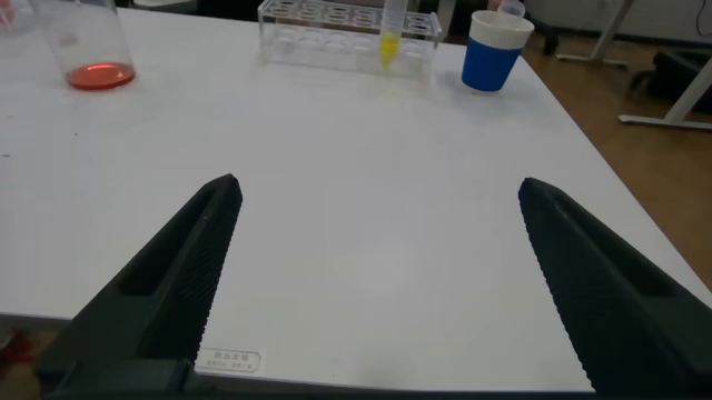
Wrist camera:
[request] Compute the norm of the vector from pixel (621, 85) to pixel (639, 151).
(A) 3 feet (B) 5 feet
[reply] (A) 3 feet
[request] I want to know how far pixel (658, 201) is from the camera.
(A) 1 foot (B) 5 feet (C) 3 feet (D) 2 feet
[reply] (B) 5 feet
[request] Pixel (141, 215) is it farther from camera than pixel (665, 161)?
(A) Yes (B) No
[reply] (B) No
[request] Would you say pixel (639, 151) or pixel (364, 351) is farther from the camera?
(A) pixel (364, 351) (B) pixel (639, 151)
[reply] (B) pixel (639, 151)
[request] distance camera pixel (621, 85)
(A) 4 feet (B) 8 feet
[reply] (B) 8 feet
